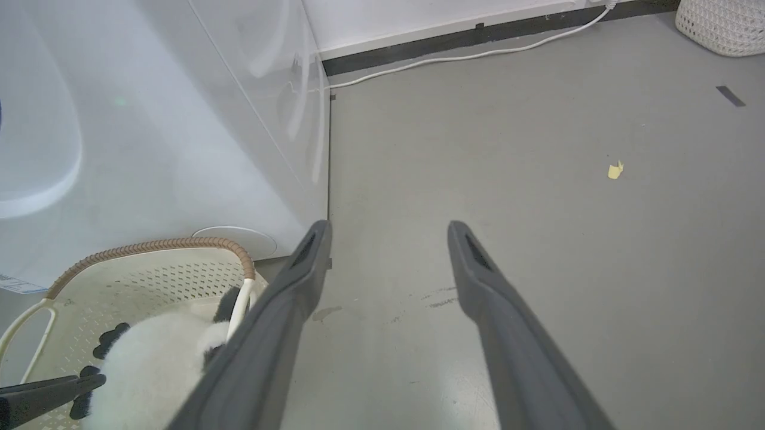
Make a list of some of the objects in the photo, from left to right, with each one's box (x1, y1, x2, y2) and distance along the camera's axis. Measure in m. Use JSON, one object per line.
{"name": "beige plastic basket", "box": [0, 238, 267, 430], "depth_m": 0.415}
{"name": "white washing machine", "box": [0, 0, 329, 292], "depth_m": 0.237}
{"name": "white plush toy", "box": [81, 288, 238, 430], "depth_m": 0.303}

